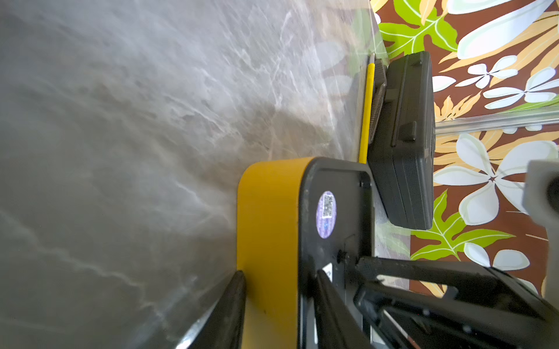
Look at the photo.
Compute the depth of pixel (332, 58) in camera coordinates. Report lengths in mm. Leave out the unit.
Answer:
192
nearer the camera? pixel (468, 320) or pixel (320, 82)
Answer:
pixel (468, 320)
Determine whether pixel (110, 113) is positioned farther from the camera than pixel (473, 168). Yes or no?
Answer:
No
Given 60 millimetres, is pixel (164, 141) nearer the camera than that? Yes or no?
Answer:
No
